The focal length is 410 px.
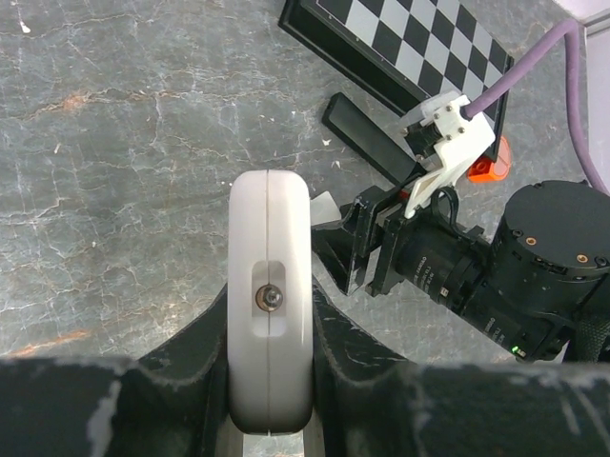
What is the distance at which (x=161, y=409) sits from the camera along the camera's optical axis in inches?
1.24

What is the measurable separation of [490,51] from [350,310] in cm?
37.8

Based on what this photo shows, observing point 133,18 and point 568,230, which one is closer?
point 568,230

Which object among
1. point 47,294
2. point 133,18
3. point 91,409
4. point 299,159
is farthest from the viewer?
point 299,159

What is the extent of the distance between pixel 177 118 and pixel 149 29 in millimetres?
73

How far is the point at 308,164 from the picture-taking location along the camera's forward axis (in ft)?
1.33

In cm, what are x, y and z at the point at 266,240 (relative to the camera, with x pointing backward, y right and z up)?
(-8.0, -0.8, -0.2)

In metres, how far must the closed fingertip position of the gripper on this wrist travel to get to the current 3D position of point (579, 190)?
0.17

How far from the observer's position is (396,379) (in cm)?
3.5

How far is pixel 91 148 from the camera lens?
0.29m

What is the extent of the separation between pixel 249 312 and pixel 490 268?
0.21m

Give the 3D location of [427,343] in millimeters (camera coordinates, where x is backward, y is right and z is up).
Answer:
(-491, 142, -135)

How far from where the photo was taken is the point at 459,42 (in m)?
0.50

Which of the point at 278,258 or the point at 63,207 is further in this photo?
the point at 63,207

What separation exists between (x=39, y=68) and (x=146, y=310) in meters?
0.19

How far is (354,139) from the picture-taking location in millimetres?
429

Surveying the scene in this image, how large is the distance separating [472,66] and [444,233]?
310mm

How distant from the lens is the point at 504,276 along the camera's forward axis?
23.3cm

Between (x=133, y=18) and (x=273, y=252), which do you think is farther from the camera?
(x=133, y=18)

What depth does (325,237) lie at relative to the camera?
1.181 feet

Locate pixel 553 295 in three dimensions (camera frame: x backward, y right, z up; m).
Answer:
(-0.222, 0.129, -0.035)

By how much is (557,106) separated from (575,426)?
2.678 ft

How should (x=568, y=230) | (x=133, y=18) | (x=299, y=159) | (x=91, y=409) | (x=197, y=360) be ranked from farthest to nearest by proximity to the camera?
(x=299, y=159) → (x=133, y=18) → (x=568, y=230) → (x=197, y=360) → (x=91, y=409)

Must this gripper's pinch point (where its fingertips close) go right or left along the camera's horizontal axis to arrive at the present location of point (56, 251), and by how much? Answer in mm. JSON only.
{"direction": "left", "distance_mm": 163}

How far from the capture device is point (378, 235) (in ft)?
1.00

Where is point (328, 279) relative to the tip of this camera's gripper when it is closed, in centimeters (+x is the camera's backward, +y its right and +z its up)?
(-26.3, 3.4, -3.2)

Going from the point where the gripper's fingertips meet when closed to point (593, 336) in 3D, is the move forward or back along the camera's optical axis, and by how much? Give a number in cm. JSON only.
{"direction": "forward", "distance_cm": 8.1}
